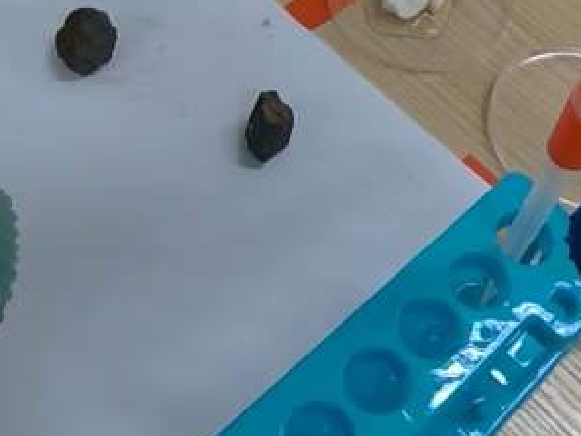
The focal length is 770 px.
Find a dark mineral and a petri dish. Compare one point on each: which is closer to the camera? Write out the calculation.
Dark mineral: pixel (87, 34), depth ≈ 32.6 cm
Petri dish: pixel (440, 40), depth ≈ 37.2 cm
Compare the depths: 32.6 < 37.2
Answer: dark mineral
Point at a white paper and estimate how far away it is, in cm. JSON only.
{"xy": [187, 270], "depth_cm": 29.7}
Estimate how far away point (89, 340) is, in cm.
27.8
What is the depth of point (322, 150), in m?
0.332
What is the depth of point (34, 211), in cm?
30.1
